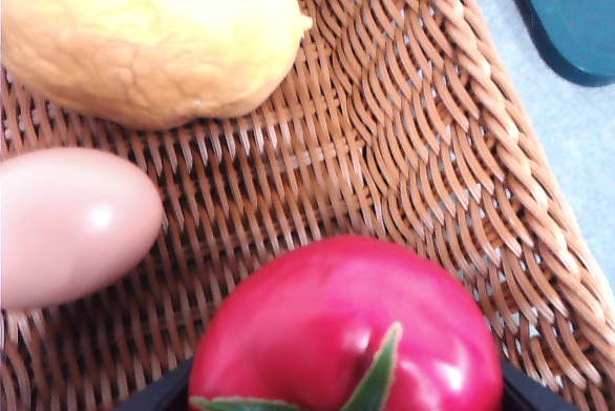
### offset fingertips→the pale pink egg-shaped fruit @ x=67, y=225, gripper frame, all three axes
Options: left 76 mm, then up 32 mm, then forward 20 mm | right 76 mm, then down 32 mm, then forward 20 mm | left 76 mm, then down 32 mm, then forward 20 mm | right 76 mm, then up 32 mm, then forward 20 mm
left 76 mm, then up 32 mm, then forward 20 mm

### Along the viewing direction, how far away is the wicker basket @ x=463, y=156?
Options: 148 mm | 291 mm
148 mm

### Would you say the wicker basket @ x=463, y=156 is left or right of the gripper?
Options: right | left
right

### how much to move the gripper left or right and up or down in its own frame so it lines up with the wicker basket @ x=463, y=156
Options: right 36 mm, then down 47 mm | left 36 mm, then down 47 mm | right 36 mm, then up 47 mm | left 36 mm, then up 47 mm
right 36 mm, then up 47 mm

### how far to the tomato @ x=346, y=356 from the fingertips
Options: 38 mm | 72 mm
38 mm

